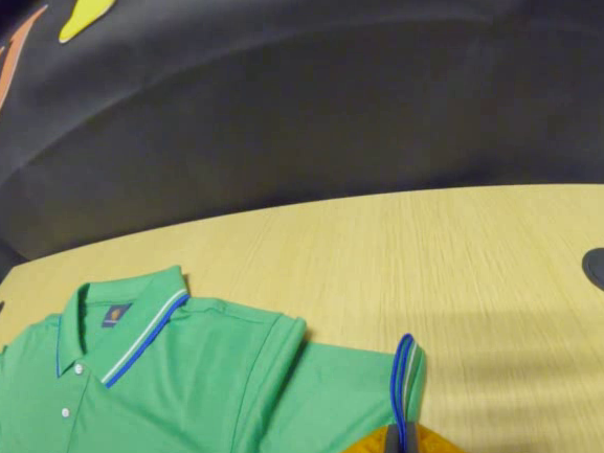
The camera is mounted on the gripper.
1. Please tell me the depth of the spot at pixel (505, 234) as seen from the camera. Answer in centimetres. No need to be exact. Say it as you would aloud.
twenty-three centimetres
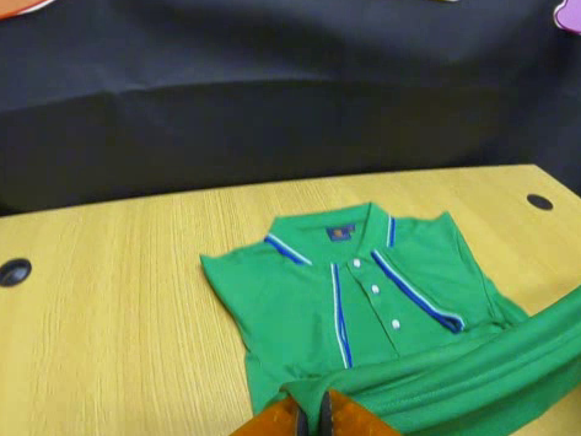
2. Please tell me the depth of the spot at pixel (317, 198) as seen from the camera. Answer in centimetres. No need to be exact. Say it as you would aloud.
fifty-eight centimetres
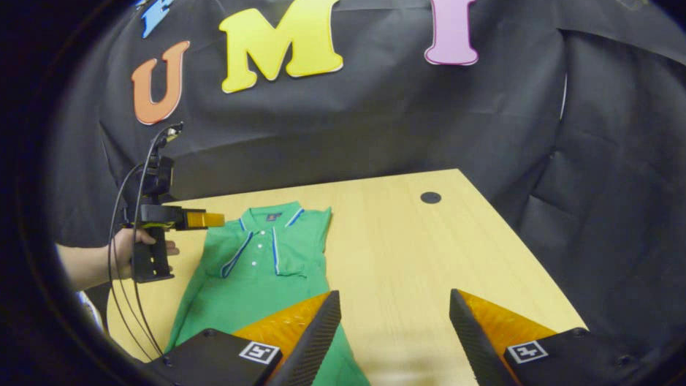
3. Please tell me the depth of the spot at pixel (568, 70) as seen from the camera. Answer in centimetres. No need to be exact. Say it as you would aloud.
thirty-eight centimetres
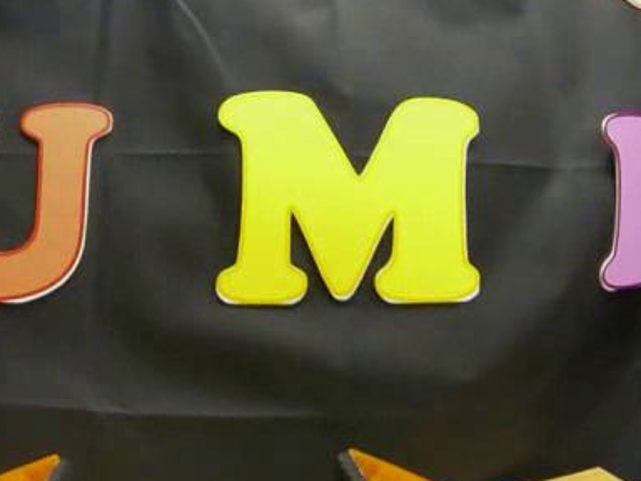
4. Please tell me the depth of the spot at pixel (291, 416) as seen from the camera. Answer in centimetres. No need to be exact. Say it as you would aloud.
sixty-five centimetres
